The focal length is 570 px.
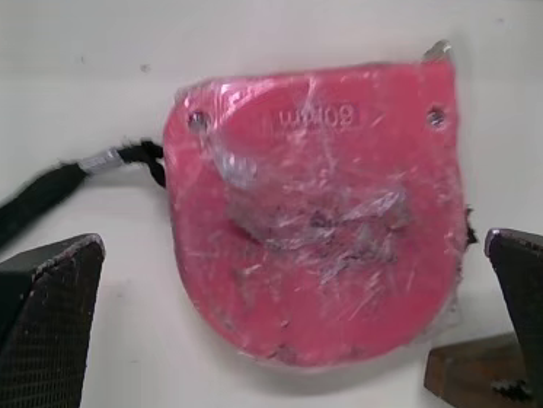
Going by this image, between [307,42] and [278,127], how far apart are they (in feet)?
0.09

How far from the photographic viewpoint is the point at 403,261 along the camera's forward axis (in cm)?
11.2

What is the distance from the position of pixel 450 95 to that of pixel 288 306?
5.1cm

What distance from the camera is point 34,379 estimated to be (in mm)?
69

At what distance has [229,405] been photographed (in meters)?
0.12

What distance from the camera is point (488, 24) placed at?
0.13m

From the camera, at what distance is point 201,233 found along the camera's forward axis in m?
0.11

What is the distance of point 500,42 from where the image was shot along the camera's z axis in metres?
0.13

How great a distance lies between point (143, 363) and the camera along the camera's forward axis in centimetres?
12.1

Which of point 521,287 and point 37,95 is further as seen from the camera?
point 37,95

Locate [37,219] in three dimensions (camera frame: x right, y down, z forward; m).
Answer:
(-0.050, 0.003, 0.119)

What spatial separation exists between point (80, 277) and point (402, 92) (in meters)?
0.07

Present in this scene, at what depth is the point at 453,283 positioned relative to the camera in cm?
11.4

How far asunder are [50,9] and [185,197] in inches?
2.03

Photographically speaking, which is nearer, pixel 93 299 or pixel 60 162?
pixel 93 299

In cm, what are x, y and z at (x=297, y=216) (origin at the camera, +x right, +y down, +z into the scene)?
(0.5, 0.2, 10.9)

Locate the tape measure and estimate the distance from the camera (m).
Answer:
[319, 226], 0.109 m
